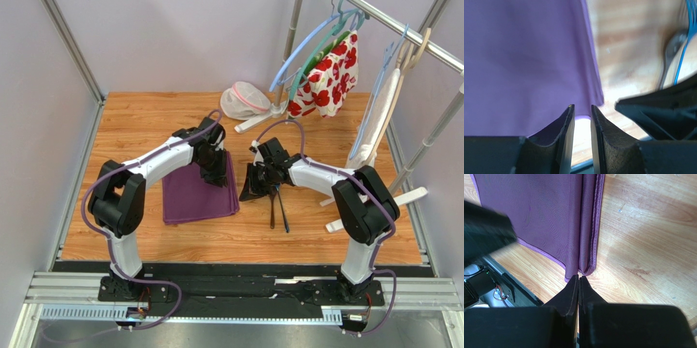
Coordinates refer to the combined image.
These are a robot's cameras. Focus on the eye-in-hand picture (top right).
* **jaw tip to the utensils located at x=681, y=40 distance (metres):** 0.175
